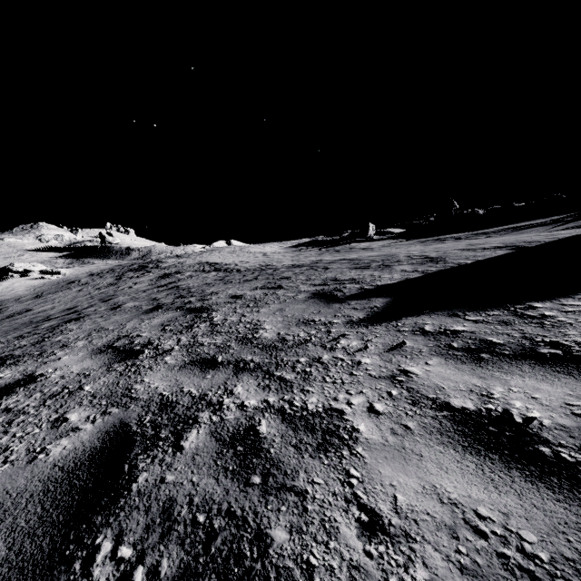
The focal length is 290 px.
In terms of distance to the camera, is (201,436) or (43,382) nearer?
(201,436)

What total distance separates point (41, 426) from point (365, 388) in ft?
7.48

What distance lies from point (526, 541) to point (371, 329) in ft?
7.25

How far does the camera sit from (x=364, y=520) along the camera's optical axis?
104 centimetres

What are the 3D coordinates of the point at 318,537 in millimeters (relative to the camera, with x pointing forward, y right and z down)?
(998, 95, 850)

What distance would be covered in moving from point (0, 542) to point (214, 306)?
475cm

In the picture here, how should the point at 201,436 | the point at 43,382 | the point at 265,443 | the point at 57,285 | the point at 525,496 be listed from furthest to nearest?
the point at 57,285
the point at 43,382
the point at 201,436
the point at 265,443
the point at 525,496

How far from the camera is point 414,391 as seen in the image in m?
1.80

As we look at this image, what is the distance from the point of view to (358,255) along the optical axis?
1823cm

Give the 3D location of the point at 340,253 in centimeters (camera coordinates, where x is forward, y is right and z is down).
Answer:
(2456, 426, -311)

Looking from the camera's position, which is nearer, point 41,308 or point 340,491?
point 340,491

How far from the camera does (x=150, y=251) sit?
179ft

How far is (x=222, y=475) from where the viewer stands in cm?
135

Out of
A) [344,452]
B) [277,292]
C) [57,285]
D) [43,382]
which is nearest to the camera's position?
[344,452]

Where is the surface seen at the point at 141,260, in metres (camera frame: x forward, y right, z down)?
(48.41, -24.88, -5.07)

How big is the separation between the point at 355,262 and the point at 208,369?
30.1ft

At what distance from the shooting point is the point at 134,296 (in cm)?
1121

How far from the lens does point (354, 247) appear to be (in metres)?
34.4

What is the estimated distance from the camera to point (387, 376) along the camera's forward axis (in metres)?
2.04

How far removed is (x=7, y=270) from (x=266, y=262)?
25225 millimetres

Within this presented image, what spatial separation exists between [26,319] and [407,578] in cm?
1309

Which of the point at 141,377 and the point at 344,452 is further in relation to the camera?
the point at 141,377

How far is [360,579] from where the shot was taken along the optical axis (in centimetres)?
86
